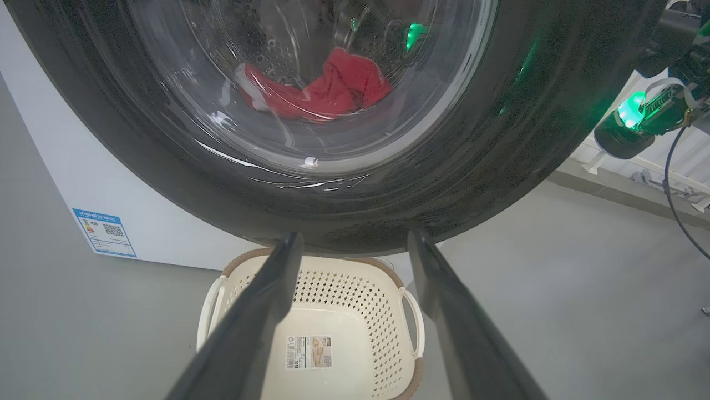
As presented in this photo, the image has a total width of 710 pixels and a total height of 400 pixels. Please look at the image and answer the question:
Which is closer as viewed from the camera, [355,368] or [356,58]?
[356,58]

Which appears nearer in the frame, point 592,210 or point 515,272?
point 515,272

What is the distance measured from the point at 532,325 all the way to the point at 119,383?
79.1 centimetres

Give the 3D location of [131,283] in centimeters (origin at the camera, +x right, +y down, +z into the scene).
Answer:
(-38.2, 15.2, 45.4)

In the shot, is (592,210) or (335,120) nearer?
(335,120)

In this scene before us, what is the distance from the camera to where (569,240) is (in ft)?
3.069

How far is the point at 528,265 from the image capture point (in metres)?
0.782

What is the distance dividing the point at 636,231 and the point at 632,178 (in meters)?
0.437

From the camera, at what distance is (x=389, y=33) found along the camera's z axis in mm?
316

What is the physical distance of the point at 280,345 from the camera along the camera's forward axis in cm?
44.0

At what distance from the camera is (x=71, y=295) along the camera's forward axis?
41.3cm

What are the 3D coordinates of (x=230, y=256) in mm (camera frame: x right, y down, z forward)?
(-212, 107, 466)

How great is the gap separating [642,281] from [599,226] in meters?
0.257

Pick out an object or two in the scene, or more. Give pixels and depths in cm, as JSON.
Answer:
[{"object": "clothes", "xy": [333, 89], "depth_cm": 35.9}, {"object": "machine", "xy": [84, 167], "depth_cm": 32.9}]

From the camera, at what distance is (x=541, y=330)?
62.2cm

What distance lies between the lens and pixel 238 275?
0.403 m

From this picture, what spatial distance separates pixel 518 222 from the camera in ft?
3.054

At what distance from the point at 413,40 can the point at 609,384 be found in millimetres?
812
